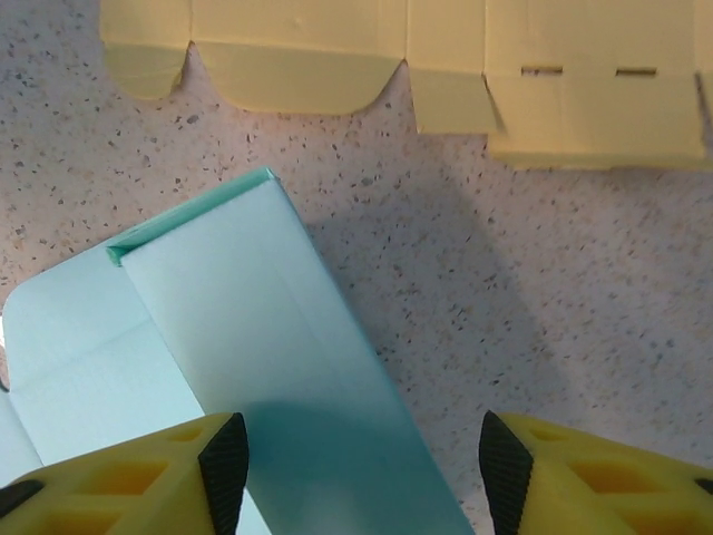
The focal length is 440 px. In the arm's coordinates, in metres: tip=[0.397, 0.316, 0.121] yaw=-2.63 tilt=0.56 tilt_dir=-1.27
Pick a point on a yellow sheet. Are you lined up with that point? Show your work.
Yellow sheet: pixel (391, 68)
Going straight down, the gripper lands at: (360, 425)
Offset right in the image ≈ 0.029 m
Offset up in the image ≈ 0.141 m
Image right, in the arm's axes = (cos(yaw), sin(yaw)) = (cos(-2.63), sin(-2.63)) = (-0.872, -0.490)
Image up, in the arm's axes = (-sin(yaw), cos(yaw)) = (0.490, -0.872)
Move = offset right · image right + offset up · image up = 0.029 · (-0.872, -0.490) + 0.141 · (0.490, -0.872) = (0.044, -0.137) m
Target = tip + move = (0.397, 0.316) + (0.044, -0.137) = (0.441, 0.179) m
Distance to move = √(0.044² + (-0.137)²) = 0.144 m
Lined up (within 0.02 m)? 0.144 ≥ 0.02, so no
